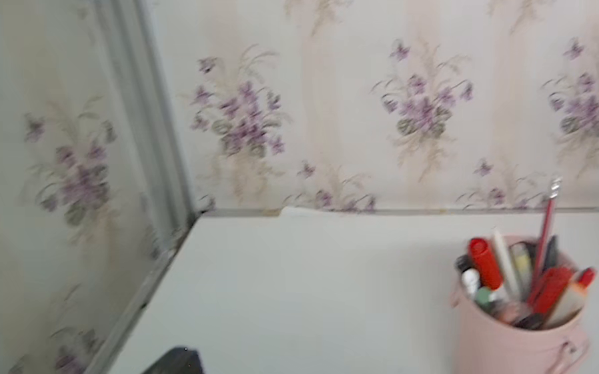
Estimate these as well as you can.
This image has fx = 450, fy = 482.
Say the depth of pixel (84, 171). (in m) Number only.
0.525
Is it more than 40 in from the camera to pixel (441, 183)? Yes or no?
No
